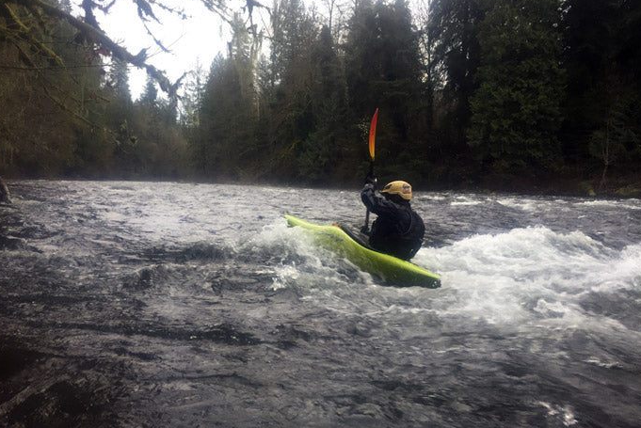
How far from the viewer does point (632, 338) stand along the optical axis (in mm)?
3669

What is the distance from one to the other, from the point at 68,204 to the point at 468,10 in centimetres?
2255

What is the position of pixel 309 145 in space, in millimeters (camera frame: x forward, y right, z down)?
(29833, -764, -4658)

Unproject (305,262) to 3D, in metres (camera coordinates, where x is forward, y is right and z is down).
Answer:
(6.03, -0.21, 0.67)

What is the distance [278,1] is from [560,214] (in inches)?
400

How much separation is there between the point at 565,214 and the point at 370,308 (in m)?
9.75

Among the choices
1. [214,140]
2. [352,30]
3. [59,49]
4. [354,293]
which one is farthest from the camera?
[214,140]

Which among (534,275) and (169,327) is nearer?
(169,327)

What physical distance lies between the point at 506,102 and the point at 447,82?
4821 mm

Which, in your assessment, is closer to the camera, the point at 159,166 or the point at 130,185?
the point at 130,185

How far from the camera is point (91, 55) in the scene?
4568 mm

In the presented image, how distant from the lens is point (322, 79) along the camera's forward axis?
29.0 meters

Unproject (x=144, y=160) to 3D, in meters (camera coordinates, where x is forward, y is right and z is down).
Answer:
(38.44, -15.38, -4.69)

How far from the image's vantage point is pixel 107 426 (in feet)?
7.75

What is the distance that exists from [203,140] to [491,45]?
2526 centimetres

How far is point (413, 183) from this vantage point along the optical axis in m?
24.8

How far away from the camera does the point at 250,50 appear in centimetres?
577

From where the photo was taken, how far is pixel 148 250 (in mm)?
6877

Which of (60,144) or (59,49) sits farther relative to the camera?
(60,144)

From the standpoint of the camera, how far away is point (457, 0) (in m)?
24.6

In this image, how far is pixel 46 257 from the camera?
616 centimetres

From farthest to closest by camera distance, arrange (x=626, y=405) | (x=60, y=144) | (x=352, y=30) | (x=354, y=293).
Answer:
(x=352, y=30), (x=60, y=144), (x=354, y=293), (x=626, y=405)

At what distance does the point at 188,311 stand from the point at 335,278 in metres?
1.90
